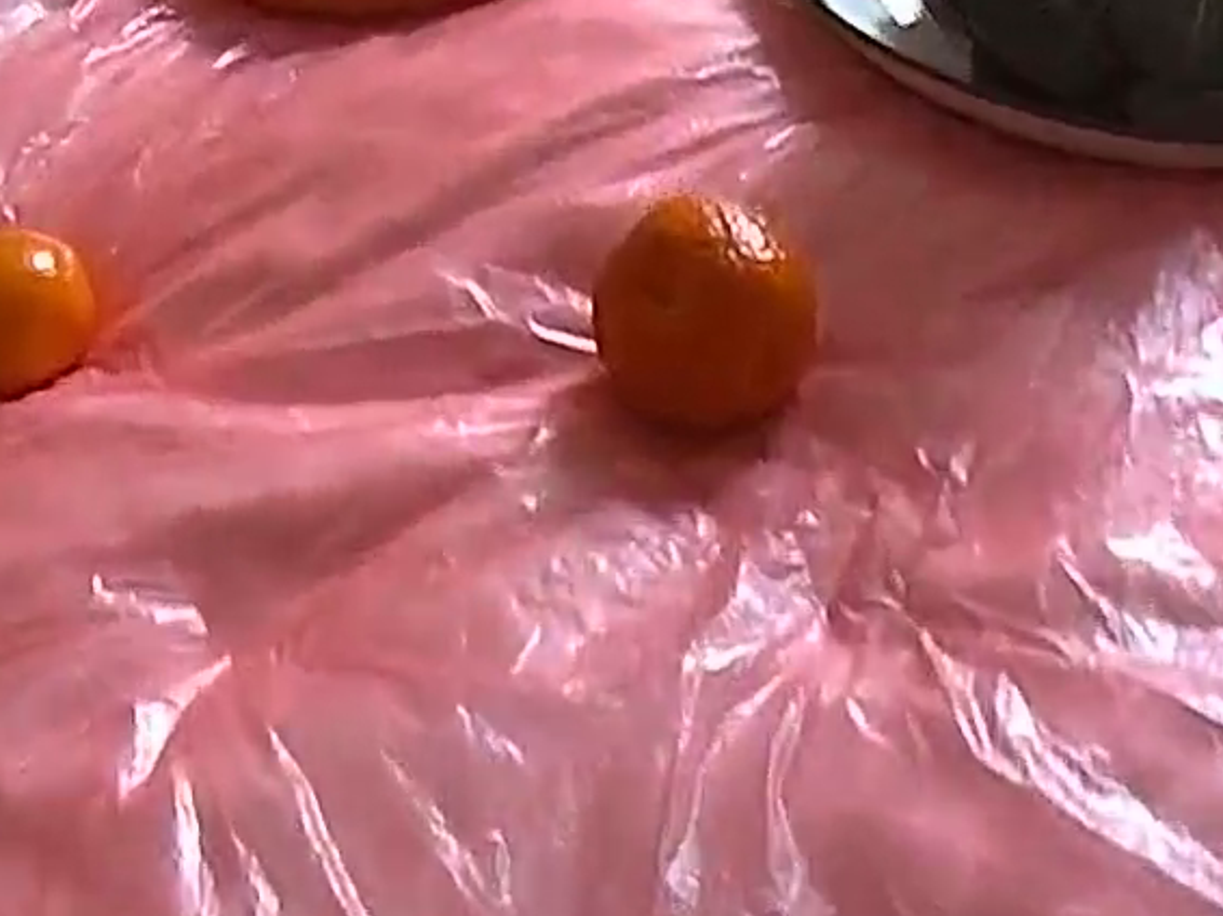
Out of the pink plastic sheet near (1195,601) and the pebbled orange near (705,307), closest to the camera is the pink plastic sheet.
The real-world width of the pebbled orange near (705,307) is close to 4.3cm.
